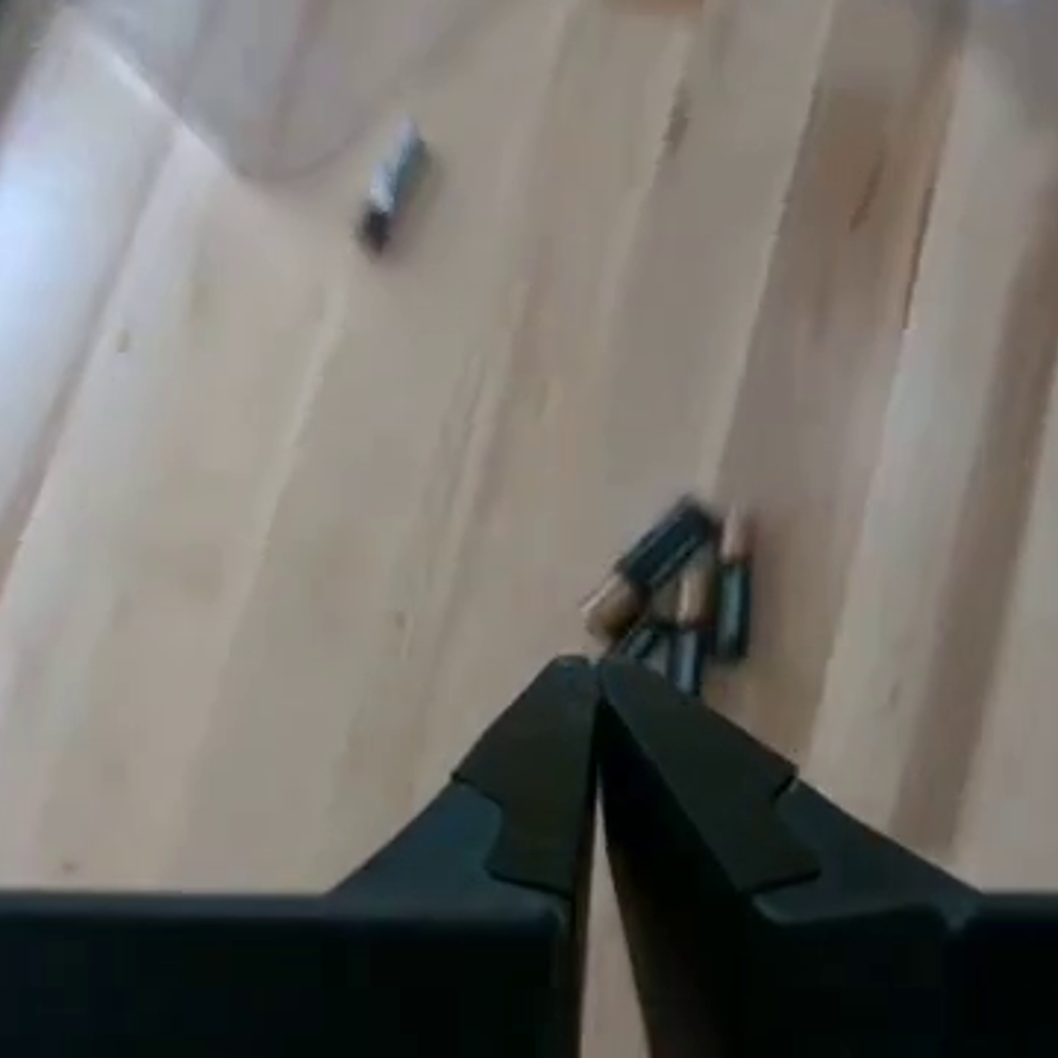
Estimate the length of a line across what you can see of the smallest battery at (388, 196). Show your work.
Actual span ≈ 4.5 cm
Edges: (364, 244), (420, 133)
Apparent span = √((420 - 364)² + (244 - 133)²) = 124 px
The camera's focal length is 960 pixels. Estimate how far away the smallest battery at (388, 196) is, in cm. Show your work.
Distance = focal length × actual span / apparent span = 960 × 4.5 / 124 = 34.8 cm
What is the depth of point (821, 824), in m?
0.07
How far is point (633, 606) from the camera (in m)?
0.29
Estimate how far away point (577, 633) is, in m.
0.29
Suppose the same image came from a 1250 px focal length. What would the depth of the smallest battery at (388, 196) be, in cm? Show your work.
Distance = focal length × actual span / apparent span = 1250 × 4.5 / 124 = 45.4 cm
